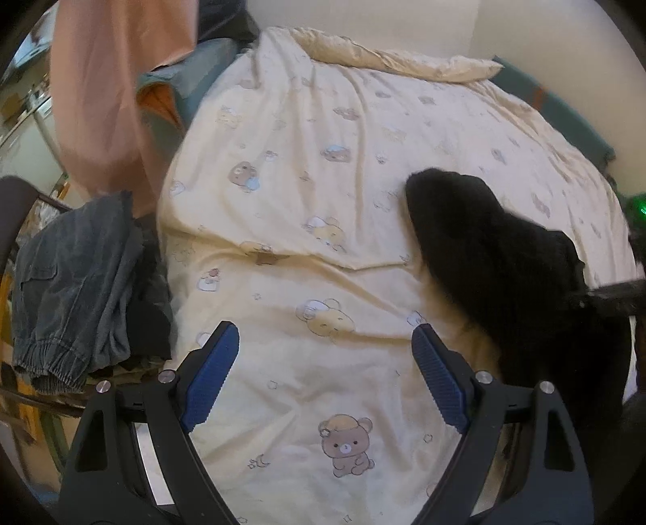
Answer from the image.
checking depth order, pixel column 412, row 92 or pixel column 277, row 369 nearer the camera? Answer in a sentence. Pixel column 277, row 369 is nearer the lens.
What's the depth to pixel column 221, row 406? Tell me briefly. Approximately 20.3 cm.
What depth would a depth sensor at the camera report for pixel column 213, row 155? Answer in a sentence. It's roughly 34.5 cm from the lens.
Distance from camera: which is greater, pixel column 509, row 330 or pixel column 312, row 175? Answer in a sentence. The farther one is pixel column 312, row 175.
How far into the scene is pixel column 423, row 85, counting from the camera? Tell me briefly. 70.7 cm from the camera.
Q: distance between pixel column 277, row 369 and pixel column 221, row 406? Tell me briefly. ~7.2 cm
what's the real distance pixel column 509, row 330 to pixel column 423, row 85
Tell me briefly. Roughly 89.0 cm in a straight line.
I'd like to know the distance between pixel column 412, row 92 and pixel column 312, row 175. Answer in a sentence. It's about 56.6 cm.
